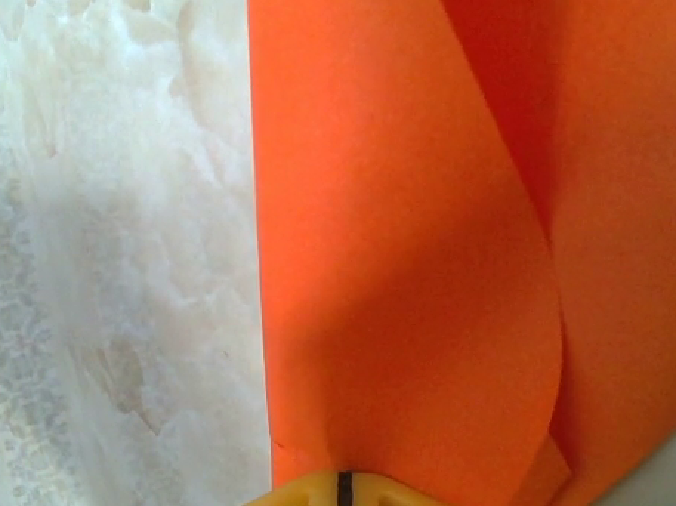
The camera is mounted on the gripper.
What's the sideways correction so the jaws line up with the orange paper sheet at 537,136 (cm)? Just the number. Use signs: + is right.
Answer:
1.9
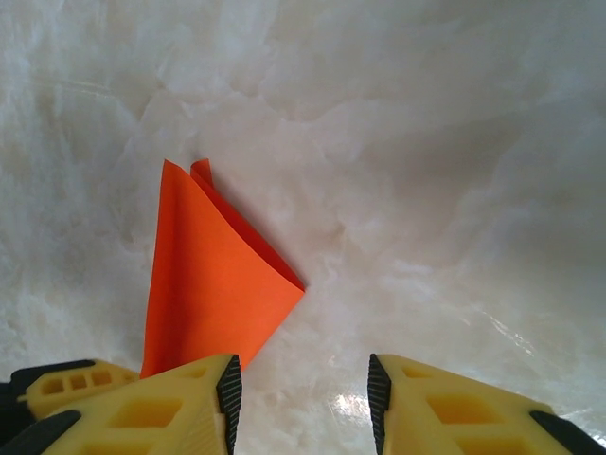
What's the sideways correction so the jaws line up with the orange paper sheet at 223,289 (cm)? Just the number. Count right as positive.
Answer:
-4.0
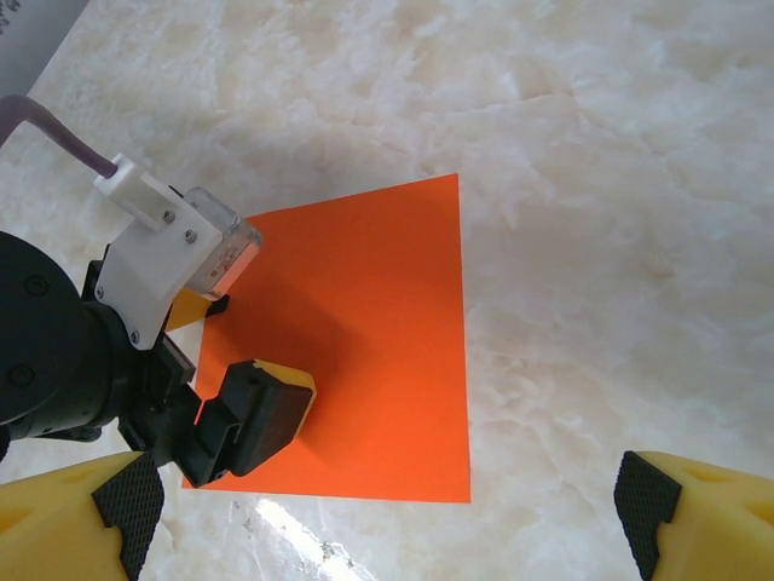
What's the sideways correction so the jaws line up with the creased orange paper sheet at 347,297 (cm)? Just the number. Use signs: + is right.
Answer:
-2.6
